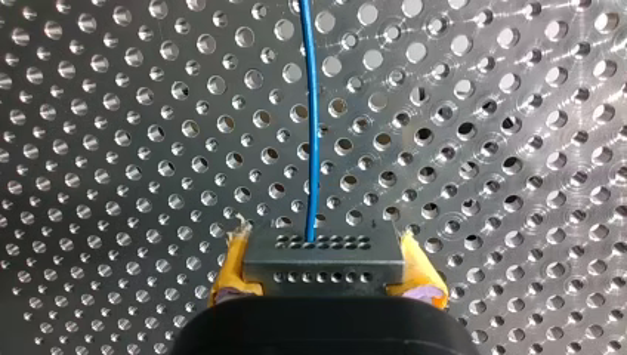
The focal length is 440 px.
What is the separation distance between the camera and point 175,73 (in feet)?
0.751

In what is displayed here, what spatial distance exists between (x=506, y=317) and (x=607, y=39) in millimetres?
149

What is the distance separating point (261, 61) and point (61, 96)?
115mm

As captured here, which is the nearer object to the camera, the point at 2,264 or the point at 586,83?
the point at 586,83

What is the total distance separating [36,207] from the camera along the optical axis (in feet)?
0.889

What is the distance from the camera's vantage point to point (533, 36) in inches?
7.81

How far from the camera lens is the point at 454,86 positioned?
21.1 centimetres

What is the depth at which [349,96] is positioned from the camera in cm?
21.9

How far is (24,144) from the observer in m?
0.257

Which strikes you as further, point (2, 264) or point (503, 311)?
point (2, 264)

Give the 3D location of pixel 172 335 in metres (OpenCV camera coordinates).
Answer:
(-0.094, 0.095, 0.293)

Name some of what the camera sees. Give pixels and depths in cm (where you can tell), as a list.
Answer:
- perforated table (111, 148): 24.9 cm
- blue cable (311, 111)
- dark connector (323, 249): 11.5 cm

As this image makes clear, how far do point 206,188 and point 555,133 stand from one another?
18.0 cm

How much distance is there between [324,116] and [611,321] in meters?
0.190

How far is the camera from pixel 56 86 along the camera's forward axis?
243 mm

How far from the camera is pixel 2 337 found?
315 mm

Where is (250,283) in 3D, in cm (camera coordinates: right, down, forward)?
(-1.6, 2.4, 11.2)

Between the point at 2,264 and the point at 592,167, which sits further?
the point at 2,264
